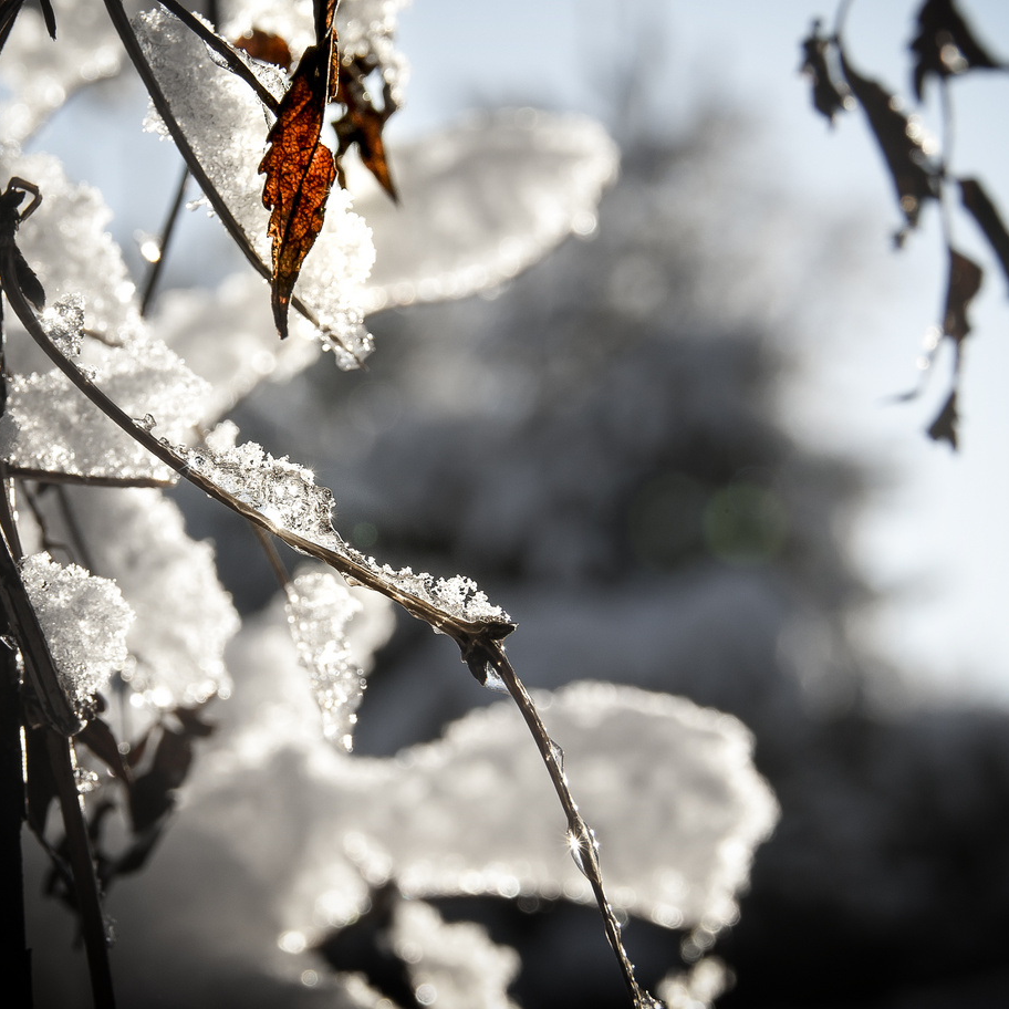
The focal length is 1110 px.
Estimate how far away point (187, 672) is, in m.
0.30
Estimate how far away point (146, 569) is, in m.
0.33
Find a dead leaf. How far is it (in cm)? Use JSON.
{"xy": [299, 175], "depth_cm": 21.8}
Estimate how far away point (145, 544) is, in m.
0.34
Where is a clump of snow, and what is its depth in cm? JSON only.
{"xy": [240, 184], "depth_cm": 24.5}
